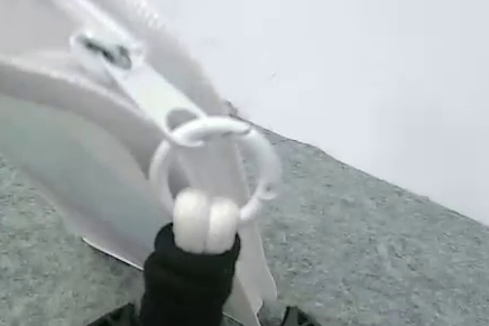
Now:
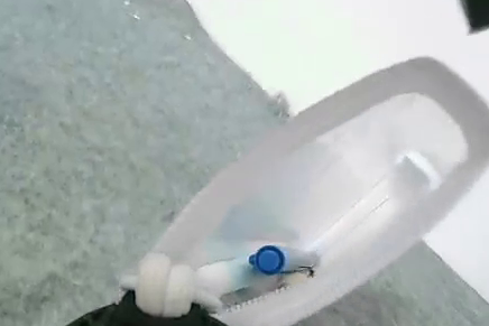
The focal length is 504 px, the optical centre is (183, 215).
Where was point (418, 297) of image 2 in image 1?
[454, 271]
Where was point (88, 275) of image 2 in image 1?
out of view
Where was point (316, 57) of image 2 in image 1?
[246, 49]
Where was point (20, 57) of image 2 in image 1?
out of view
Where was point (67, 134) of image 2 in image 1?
out of view
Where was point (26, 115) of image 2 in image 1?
out of view
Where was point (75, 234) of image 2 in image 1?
out of view
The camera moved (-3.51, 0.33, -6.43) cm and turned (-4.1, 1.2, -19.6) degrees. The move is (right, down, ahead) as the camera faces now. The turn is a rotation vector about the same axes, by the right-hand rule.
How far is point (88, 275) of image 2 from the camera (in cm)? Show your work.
Same point in image 1: out of view, so can't triangulate
Depth: about 27.8 cm
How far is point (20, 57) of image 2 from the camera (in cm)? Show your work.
Same point in image 1: out of view, so can't triangulate
Depth: about 42.0 cm
